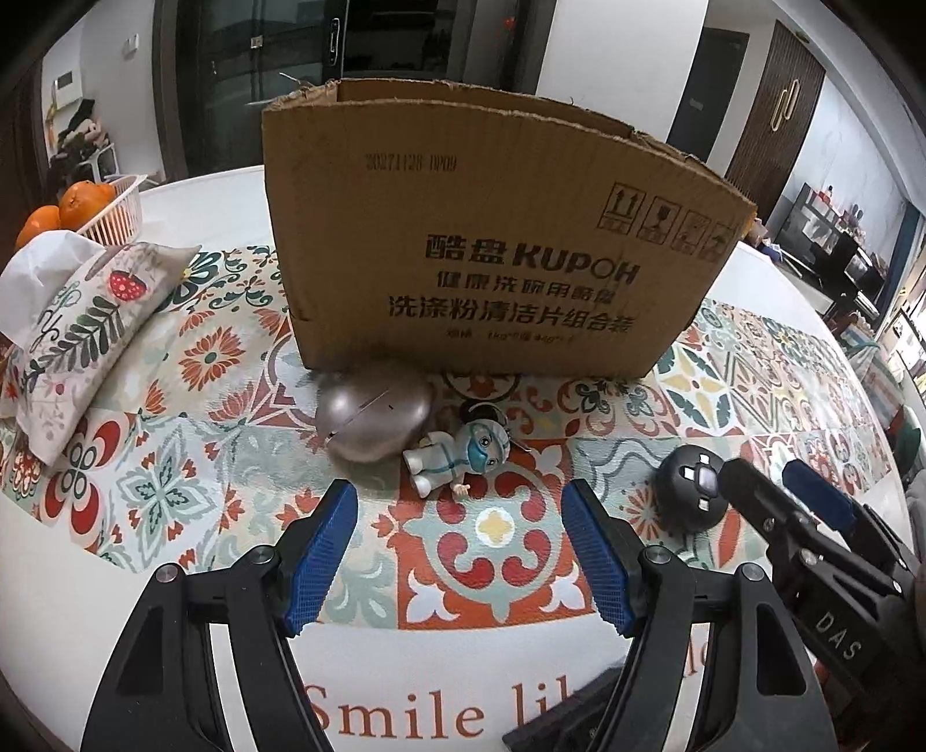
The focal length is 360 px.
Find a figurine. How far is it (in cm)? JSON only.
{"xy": [458, 460], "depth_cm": 16.0}
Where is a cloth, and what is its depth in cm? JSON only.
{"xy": [174, 486], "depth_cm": 14.5}
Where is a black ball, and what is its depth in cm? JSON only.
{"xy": [692, 495], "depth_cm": 15.7}
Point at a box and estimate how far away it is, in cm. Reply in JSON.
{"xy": [498, 243], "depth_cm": 13.9}
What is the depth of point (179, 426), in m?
0.17
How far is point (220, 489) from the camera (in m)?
0.15
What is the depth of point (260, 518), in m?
0.15
